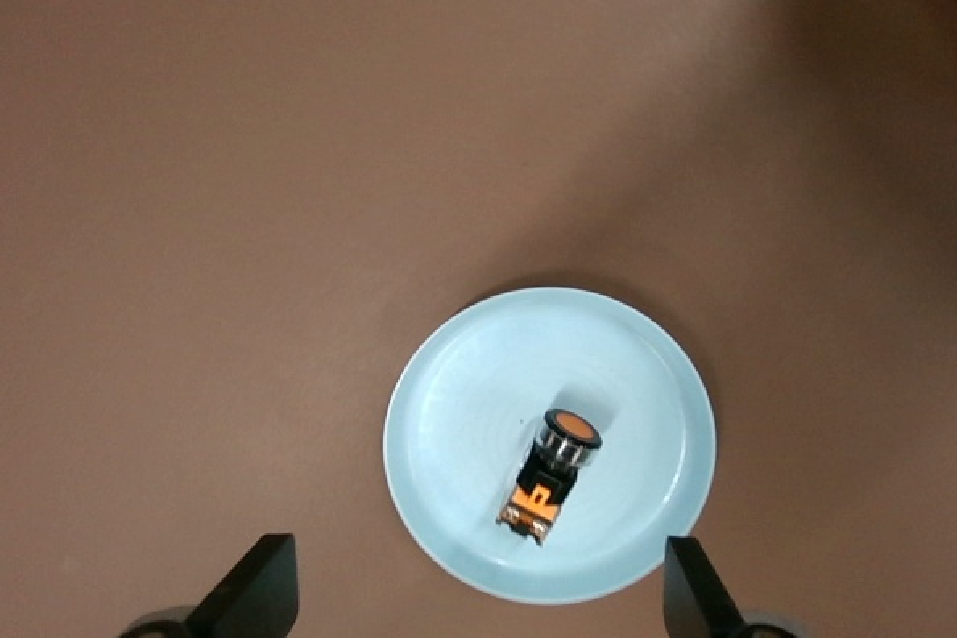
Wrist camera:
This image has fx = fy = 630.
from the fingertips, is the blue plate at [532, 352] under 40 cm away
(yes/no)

Yes

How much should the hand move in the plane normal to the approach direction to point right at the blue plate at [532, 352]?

1.7 cm right, then 3.6 cm up

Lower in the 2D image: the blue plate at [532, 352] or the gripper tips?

The gripper tips

